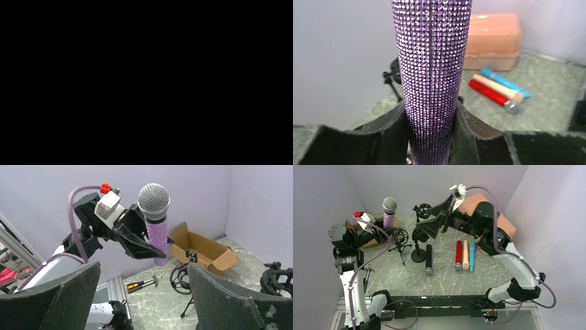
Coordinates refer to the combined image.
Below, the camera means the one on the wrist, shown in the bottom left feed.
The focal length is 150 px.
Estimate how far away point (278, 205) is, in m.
0.589
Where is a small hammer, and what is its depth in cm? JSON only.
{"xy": [150, 283], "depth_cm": 80.2}
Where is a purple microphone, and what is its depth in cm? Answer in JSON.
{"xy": [157, 235], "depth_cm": 28.2}
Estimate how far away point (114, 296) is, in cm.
79.5
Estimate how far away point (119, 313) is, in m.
0.569
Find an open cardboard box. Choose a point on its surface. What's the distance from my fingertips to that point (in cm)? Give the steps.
Where the fingertips would meet: pixel (143, 265), depth ≈ 14.9 cm
Open cardboard box: pixel (203, 249), depth ≈ 83.1 cm
Forward = object depth - fingertip depth = 83.1 - 14.9 = 68.2 cm
Right of the fingertips ≈ 31.0 cm
Down from the fingertips ≈ -0.4 cm
Straight-line distance = sqrt(forward^2 + right^2 + down^2) = sqrt(68.2^2 + 31.0^2 + (-0.4)^2) = 74.9 cm
